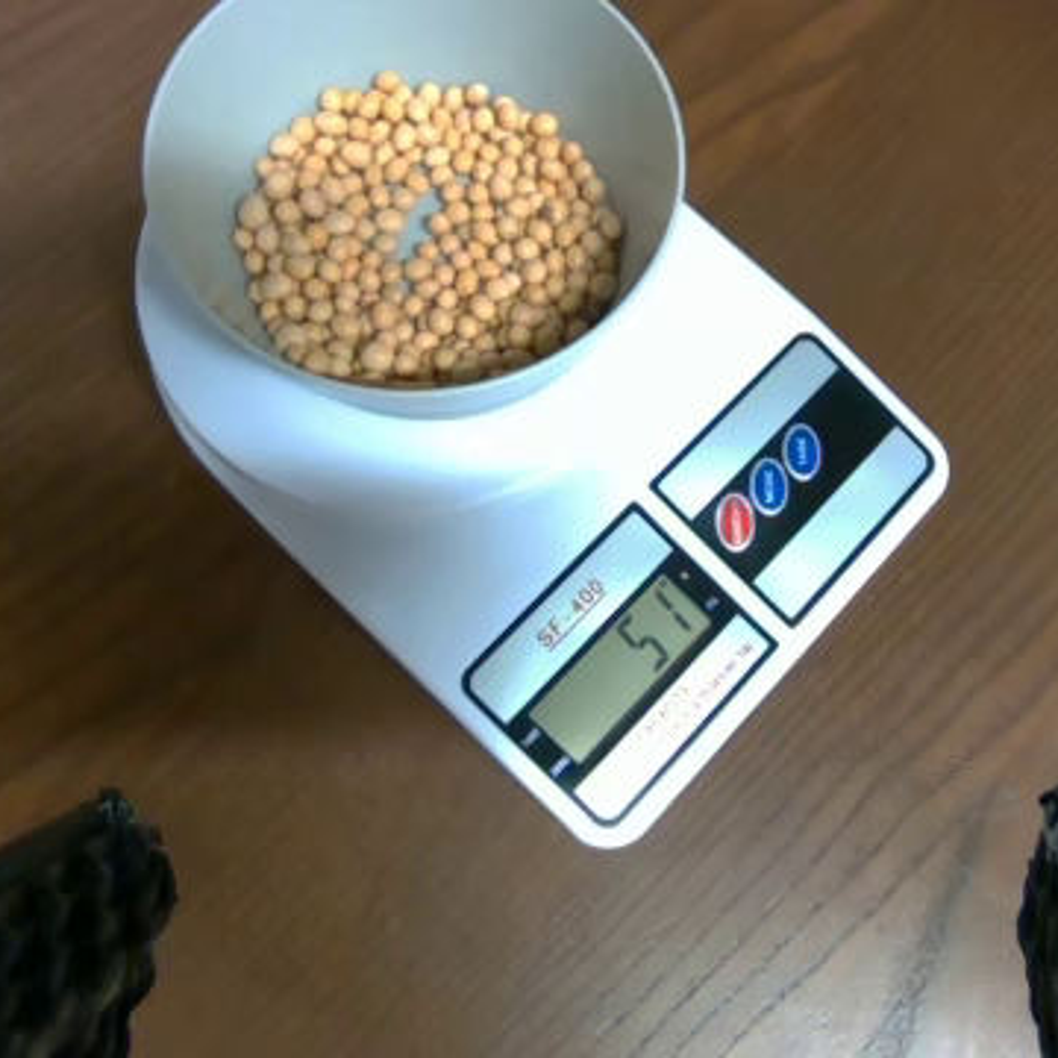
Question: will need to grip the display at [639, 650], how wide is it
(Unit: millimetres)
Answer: roughly 19 mm

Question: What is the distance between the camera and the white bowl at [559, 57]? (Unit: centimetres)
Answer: Roughly 24.2 cm from the viewpoint.

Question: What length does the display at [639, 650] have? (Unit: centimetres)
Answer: 5.1 cm end to end.

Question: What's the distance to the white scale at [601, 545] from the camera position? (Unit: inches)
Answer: I'd estimate 10.1 in.

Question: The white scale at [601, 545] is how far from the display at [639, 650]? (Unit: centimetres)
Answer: 3.0 cm

